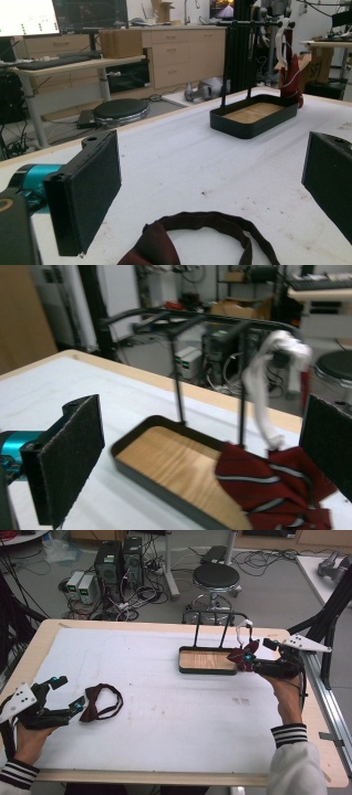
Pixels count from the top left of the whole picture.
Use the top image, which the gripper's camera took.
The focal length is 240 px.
Let me know how far beyond the spot at x=102, y=208 the spot at x=309, y=49 sits along the viewing direction.
A) 2.08m B) 3.71m
A
What is the depth value of the spot at x=171, y=98?
A) 15.15m B) 8.68m C) 2.85m D) 4.97m
C
Compute the norm of the vector from the spot at x=102, y=208 to the spot at x=45, y=69.
A) 0.66m B) 0.30m C) 1.44m D) 3.13m
C
Depth to the spot at x=163, y=46, please.
A) 27.55m B) 6.12m C) 12.99m D) 2.89m
D
Which of the spot at x=22, y=181 and the spot at x=154, y=83 is at the front, depth-wise?
A) the spot at x=22, y=181 B) the spot at x=154, y=83
A
